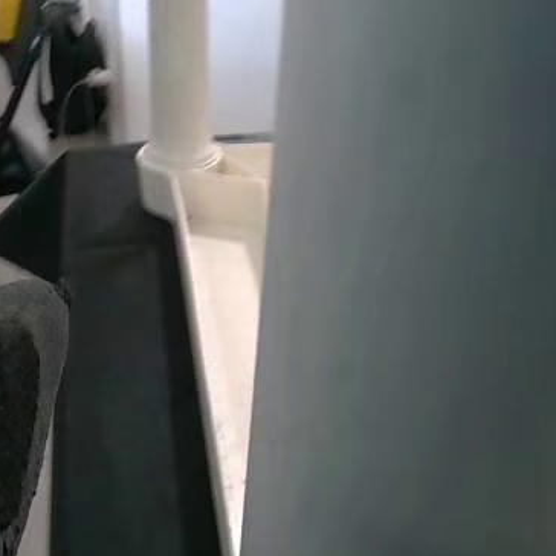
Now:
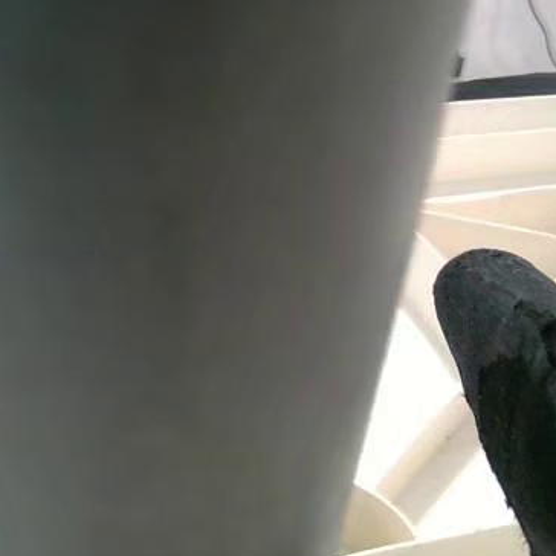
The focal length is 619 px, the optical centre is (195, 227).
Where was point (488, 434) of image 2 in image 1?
on the gripper
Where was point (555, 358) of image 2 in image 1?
on the gripper
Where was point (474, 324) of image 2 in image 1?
on the gripper
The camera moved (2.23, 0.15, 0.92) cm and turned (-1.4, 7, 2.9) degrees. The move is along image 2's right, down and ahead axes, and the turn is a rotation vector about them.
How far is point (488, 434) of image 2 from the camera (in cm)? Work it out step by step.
Match in image 1: it moves with the camera, so can't triangulate
Depth ~ 7.5 cm
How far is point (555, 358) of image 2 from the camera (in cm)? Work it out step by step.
Match in image 1: it moves with the camera, so can't triangulate
Depth ~ 6.7 cm
